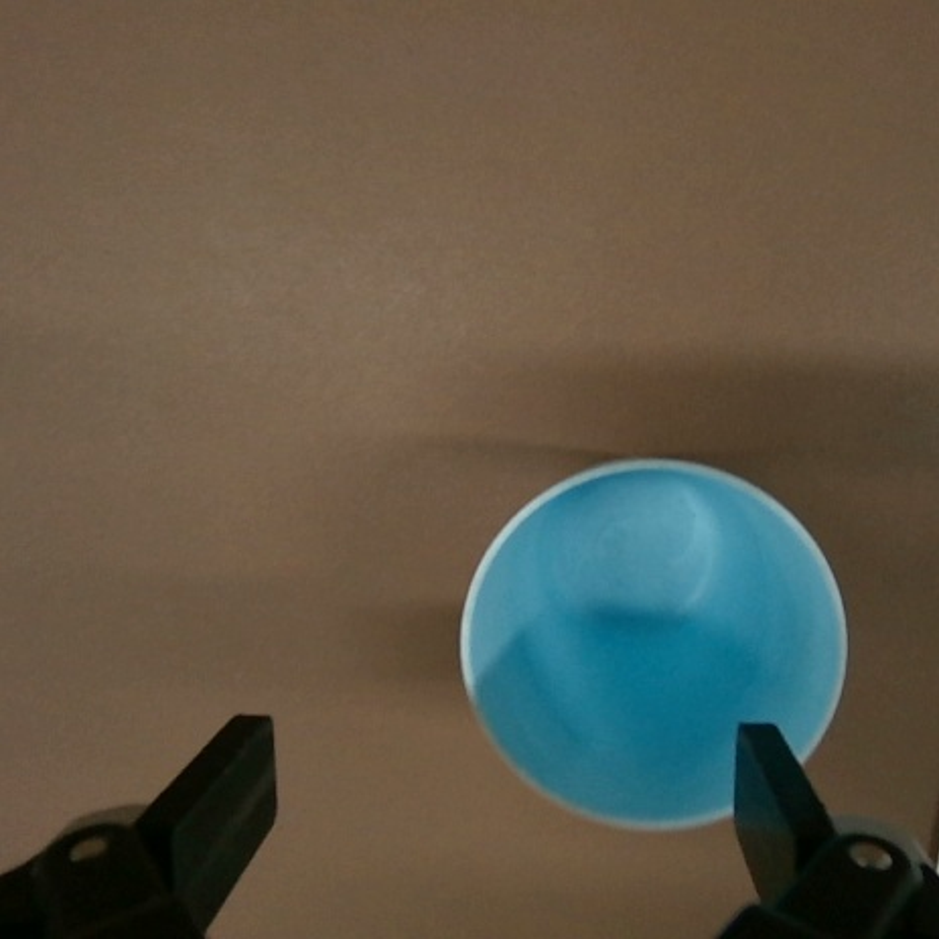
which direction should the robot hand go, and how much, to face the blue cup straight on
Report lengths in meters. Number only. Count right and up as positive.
[+0.040, +0.011]
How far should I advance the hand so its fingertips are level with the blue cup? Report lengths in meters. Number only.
0.076
